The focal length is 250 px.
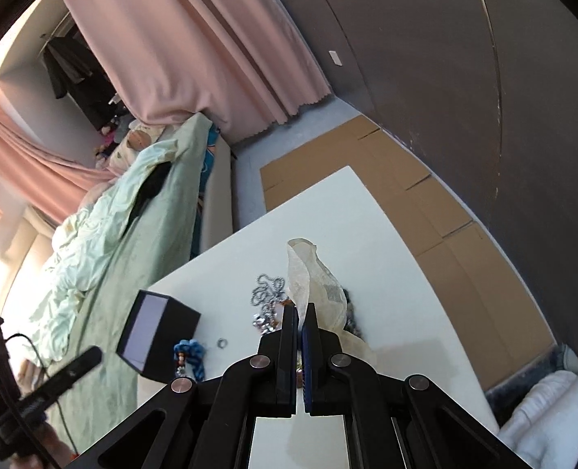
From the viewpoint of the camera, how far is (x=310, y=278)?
4.63 inches

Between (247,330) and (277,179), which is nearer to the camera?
(247,330)

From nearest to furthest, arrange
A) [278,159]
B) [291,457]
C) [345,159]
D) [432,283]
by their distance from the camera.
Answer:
[291,457] < [432,283] < [345,159] < [278,159]

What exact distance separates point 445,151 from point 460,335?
20.31 inches

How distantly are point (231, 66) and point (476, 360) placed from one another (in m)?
1.71

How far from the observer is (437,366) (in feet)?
0.48

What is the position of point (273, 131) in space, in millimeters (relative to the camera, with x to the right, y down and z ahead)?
(-108, -716, 1639)

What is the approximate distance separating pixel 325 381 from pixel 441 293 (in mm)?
614

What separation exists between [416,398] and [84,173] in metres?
2.16

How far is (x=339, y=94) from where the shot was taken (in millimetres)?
1430

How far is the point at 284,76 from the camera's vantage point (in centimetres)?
132.0

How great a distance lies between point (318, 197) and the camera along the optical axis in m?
0.33

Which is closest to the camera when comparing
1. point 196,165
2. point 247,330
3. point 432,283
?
point 247,330

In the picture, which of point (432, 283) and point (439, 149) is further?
point (439, 149)

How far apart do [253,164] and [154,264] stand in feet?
3.56

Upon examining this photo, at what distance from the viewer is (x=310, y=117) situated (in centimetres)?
149.8

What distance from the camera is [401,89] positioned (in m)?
0.65

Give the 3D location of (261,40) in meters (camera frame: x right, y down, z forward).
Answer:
(-0.169, -1.122, 1.130)

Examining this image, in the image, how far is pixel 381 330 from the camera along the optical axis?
189mm

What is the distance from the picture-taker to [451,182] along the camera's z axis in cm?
66.8

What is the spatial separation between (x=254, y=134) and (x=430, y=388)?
74.78 inches

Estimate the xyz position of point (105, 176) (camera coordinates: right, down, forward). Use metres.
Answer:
(-1.383, -0.455, 1.499)

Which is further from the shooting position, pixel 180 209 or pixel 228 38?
pixel 228 38
